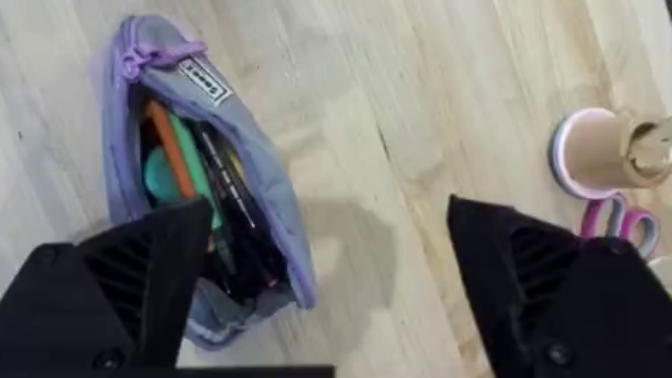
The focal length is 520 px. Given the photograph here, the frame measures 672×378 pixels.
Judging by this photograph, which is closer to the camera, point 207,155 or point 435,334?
point 207,155

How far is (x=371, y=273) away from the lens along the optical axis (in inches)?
16.39

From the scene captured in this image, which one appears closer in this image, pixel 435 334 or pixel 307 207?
pixel 307 207

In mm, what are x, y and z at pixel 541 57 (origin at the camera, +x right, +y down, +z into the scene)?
(180, -116, 455)

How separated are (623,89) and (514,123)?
0.120 meters

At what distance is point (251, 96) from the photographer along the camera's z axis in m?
0.389

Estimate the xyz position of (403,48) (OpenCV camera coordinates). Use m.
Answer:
(0.055, -0.115, 0.421)

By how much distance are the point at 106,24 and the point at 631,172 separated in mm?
403

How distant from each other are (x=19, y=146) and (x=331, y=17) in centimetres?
24.4

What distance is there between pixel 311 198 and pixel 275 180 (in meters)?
0.102

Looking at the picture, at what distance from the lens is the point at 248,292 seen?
1.182ft

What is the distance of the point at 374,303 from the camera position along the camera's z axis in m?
0.418

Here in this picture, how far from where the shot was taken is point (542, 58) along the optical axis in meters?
0.456

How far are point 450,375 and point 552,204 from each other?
0.173m

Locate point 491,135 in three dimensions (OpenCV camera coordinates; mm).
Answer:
(133, -46, 444)

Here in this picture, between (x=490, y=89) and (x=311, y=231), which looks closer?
(x=311, y=231)

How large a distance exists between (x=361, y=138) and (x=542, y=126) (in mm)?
168

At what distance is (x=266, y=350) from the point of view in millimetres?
395

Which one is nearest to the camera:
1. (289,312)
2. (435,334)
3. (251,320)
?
(251,320)

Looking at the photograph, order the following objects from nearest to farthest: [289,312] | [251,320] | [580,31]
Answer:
[251,320] < [289,312] < [580,31]

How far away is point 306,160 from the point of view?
401 millimetres

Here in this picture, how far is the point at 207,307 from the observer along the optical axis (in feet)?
1.088

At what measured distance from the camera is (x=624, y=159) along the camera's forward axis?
1.294 ft
